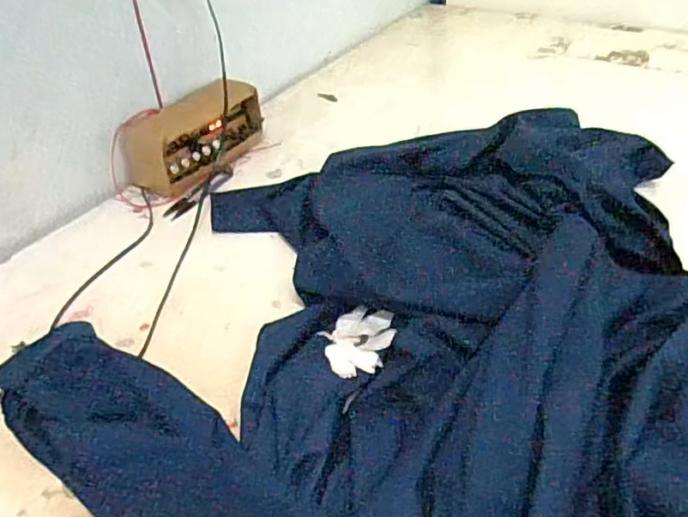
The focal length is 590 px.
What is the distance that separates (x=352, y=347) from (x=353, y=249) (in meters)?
0.114

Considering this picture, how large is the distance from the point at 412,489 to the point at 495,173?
349 millimetres

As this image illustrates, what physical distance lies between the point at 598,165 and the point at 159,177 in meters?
0.511

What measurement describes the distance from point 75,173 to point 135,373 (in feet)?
1.067

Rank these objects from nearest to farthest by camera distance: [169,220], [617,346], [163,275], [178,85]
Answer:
[617,346] → [163,275] → [169,220] → [178,85]

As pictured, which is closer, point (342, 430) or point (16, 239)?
point (342, 430)

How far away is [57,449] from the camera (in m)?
0.435

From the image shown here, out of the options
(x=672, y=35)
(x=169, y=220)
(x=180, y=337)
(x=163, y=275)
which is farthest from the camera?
(x=672, y=35)

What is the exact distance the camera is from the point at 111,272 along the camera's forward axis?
61.4 centimetres

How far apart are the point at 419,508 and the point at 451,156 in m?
0.390

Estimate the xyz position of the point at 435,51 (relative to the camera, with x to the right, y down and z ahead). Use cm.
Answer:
(16.1, -36.6, 104.2)

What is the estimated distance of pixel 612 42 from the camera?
101.4 cm

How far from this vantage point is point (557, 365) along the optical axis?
422 millimetres

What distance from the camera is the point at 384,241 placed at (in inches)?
22.70

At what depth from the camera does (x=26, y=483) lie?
43.1 cm

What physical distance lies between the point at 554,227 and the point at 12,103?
1.846 ft

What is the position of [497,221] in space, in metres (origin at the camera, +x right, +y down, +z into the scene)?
(0.148, -0.036, 0.570)

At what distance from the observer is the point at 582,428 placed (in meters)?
0.378

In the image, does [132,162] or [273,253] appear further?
[132,162]

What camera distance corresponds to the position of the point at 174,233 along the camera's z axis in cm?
65.7

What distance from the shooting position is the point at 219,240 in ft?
2.124

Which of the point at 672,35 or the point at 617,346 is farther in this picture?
the point at 672,35

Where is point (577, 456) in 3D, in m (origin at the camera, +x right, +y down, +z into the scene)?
(0.145, 0.123, 0.366)
